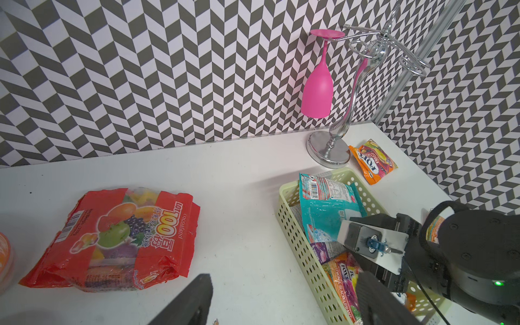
Q: Distance from the end of the fingers to the teal candy bag at column 331, row 203, please. Answer in inches. Reply in plain English.
A: The separation between the fingertips and the teal candy bag at column 331, row 203 measures 12.0 inches.
Q: Left or right of the gripper: the red bag at column 122, row 245? Reply in plain English.
A: To line up with the red bag at column 122, row 245, the gripper must shift left.
Q: The pale green perforated plastic basket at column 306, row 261: still ahead of the fingertips after they advance 9 inches in the direction they face? Return a boolean.
A: False
Q: how much further forward from the gripper tips to the red bag at column 122, row 245
Answer in inches. Reply in plain English.
A: To be level with the red bag at column 122, row 245, the gripper must still advance 5.1 inches.
Q: lateral offset of the pale green perforated plastic basket from the end effector's fingertips. Answer in inches. Reply in plain English.
A: With respect to the gripper tips, the lateral displacement of the pale green perforated plastic basket is 2.3 inches to the right.
